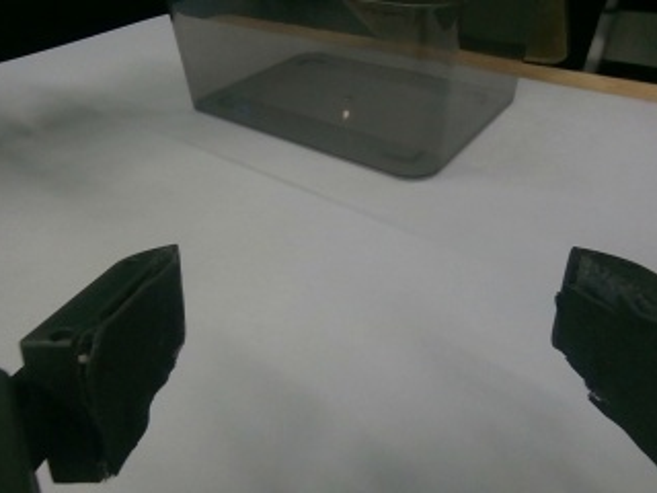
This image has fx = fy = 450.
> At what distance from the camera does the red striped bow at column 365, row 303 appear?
I don't see a red striped bow.
> Where in the image can you see the box?
column 352, row 93
